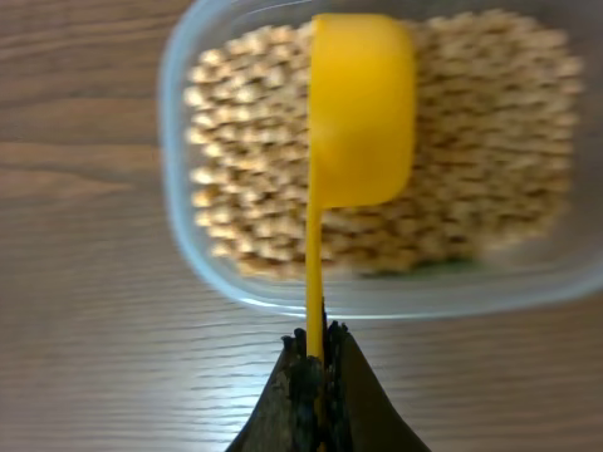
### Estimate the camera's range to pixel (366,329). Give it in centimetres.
20.9 centimetres

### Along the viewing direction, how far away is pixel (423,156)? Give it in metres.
0.157 metres

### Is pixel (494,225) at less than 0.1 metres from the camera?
no

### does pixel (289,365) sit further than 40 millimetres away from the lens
yes

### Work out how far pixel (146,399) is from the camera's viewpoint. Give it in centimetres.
22.2 centimetres

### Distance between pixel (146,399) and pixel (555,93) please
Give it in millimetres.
242 millimetres

